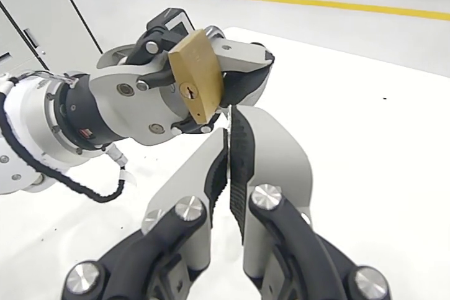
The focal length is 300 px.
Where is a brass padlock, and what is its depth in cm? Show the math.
Pixel: (197, 85)
Endpoints: (183, 39), (214, 113)
Size in pixels = sqrt((214 - 183)^2 + (113 - 39)^2) = 80 px
True size ≈ 5.2 cm
Depth = focal length * true size / size in pixels = 300 * 5.2 / 80 = 19.5 cm
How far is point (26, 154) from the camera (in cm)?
21.3
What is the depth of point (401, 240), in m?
0.259
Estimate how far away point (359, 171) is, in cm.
32.5
